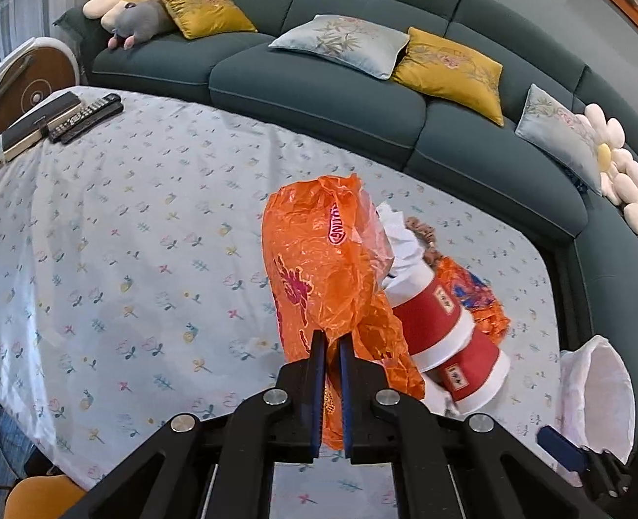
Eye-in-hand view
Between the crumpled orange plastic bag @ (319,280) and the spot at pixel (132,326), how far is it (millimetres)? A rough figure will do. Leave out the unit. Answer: 242
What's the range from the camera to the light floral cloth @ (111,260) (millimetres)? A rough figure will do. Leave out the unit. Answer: 298
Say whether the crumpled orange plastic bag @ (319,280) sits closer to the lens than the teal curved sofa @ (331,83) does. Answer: yes
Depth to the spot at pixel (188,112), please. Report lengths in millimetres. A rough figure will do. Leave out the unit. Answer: 499
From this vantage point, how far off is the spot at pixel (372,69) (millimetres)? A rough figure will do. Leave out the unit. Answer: 839
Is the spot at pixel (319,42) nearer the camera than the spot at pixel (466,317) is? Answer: no
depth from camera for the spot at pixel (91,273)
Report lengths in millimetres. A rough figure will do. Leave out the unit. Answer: 282
